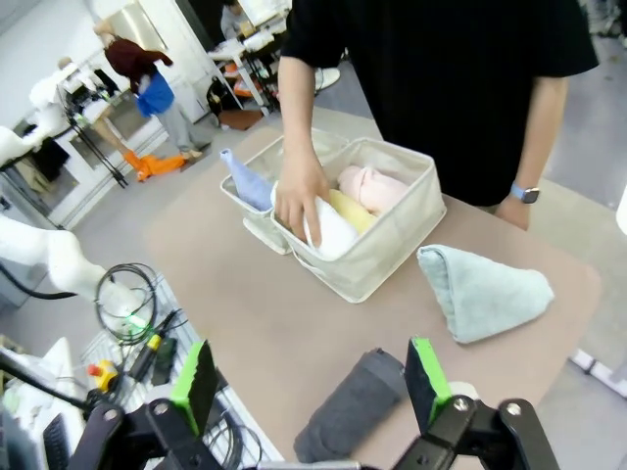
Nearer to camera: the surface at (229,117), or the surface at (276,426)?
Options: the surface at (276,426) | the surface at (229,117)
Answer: the surface at (276,426)
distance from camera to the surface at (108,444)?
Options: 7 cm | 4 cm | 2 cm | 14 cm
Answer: 7 cm
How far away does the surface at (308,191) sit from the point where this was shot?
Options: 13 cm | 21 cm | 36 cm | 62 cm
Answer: 62 cm
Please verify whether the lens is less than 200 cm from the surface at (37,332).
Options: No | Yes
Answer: No
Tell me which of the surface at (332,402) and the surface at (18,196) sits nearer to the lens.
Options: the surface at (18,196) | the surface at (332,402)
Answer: the surface at (332,402)
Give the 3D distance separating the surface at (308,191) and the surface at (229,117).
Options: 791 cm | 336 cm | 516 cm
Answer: 336 cm
